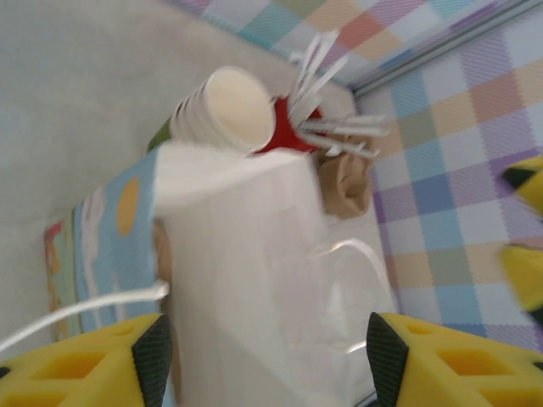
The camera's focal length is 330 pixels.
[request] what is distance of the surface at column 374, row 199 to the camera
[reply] 0.923 metres.
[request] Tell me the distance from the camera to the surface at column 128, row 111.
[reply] 0.439 metres.
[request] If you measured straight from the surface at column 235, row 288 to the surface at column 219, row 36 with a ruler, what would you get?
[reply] 0.488 metres.
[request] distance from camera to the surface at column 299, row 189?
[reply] 0.238 metres.
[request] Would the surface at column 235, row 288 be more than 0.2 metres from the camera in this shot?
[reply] Yep.
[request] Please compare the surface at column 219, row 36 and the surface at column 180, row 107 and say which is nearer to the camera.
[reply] The surface at column 180, row 107.
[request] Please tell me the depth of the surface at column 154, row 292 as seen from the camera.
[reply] 0.139 metres.
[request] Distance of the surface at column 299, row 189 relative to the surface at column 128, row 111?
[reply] 0.309 metres.
